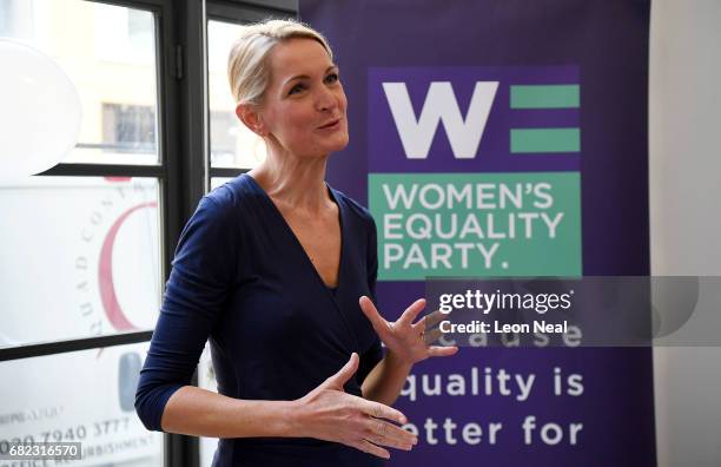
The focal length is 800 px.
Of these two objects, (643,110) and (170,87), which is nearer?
(643,110)

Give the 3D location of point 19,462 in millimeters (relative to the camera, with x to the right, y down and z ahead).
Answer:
(-1143, 768, 2672)

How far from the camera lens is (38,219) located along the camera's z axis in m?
2.77

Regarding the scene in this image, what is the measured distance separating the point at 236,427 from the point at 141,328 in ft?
6.78

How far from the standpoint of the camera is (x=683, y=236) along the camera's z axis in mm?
2699

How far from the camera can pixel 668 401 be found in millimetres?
2740

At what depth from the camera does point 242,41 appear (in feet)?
4.52

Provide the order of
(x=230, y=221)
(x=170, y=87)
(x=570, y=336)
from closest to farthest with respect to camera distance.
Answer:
(x=230, y=221) < (x=570, y=336) < (x=170, y=87)

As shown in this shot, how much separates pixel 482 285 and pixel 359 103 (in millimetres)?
693

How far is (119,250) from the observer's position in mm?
3084

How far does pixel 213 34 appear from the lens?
3275mm

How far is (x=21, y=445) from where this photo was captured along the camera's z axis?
2680 millimetres

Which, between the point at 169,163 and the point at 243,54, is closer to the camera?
the point at 243,54

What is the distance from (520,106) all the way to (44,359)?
6.03 feet

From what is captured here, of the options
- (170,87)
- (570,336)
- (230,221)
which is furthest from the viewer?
(170,87)

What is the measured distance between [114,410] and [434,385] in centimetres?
131

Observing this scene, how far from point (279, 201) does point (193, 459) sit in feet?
6.92

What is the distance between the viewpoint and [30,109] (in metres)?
2.29

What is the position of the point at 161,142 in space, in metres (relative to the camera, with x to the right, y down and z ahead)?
(-0.77, -0.36, 3.10)

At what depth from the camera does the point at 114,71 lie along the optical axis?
3.04 m

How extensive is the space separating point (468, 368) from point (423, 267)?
353mm

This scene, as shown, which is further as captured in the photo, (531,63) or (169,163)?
(169,163)

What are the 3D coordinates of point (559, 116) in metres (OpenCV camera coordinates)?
(0.63, -0.37, 2.53)
